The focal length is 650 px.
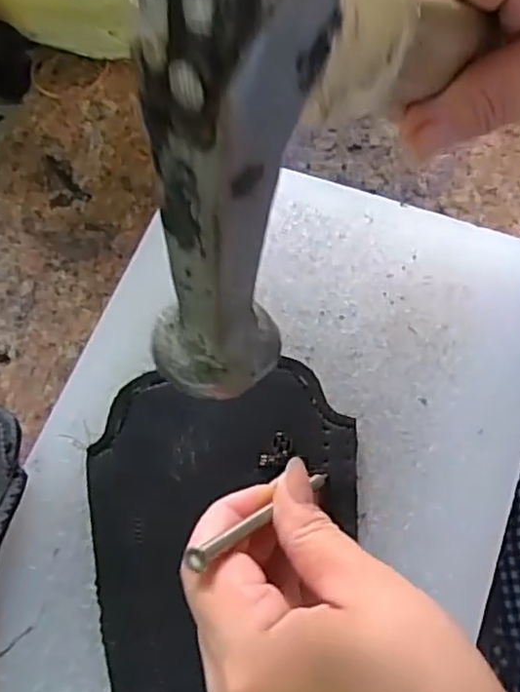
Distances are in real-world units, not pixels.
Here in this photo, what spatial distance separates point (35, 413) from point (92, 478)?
69 mm

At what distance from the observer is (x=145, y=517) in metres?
0.263

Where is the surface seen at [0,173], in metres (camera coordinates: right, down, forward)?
(-0.141, -0.095, 0.381)

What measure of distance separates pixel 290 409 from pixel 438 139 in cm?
12.8

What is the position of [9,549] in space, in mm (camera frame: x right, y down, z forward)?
(-96, 80, 266)

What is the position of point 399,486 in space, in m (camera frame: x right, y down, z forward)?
(0.058, 0.058, 0.257)

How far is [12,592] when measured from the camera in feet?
0.854

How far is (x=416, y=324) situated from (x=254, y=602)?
5.80 inches

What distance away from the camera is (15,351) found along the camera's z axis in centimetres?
33.8

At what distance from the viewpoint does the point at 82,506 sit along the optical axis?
0.270 meters

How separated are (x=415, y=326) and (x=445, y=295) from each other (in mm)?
20

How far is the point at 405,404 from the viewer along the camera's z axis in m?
0.269

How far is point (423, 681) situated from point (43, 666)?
152 mm

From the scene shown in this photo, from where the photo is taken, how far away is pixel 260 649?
0.553 ft

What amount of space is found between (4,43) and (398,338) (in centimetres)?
32.1

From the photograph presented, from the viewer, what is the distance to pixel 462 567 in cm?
23.9

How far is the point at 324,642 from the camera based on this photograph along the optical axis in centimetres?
16.8

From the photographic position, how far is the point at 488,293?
280 mm
